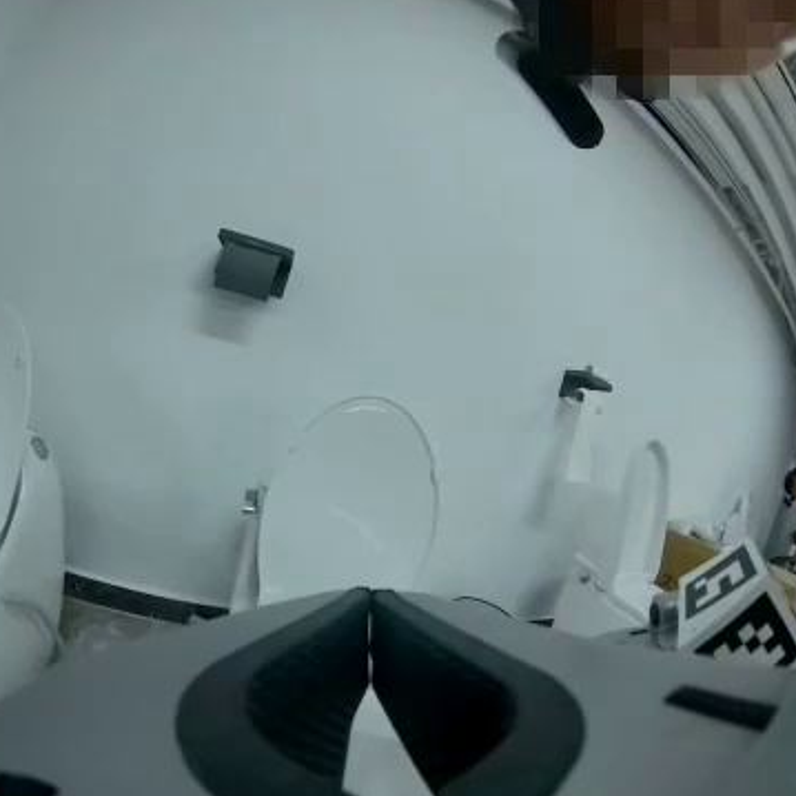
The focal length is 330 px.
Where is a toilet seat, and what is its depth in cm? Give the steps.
Pixel: (351, 502)
Edges: (265, 503), (435, 491)
Apparent span = √((435 - 265)² + (503 - 491)²) = 170 px
True span ≈ 33.8 cm
Distance from the camera = focal length × true span / apparent span = 330 × 33.8 / 170 = 65.6 cm
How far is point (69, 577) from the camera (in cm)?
78.0
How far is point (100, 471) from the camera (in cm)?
76.8
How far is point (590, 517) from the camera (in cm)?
124.3
